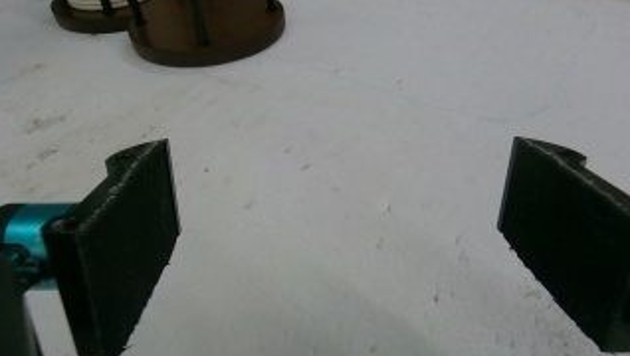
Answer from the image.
i need the depth for the holder at (x=216, y=32)
Round it.
28 centimetres.
Find the difference in distance from the camera, the spot at pixel (x=66, y=58) versus the spot at pixel (x=104, y=210). Round it.
21 centimetres.
Less than 8 centimetres between the lens and the spot at pixel (x=379, y=333)? True or false?
False.
Depth check: is the spot at pixel (x=230, y=262) in front of the spot at pixel (x=199, y=72) from the camera's point of view? True or false?
True.
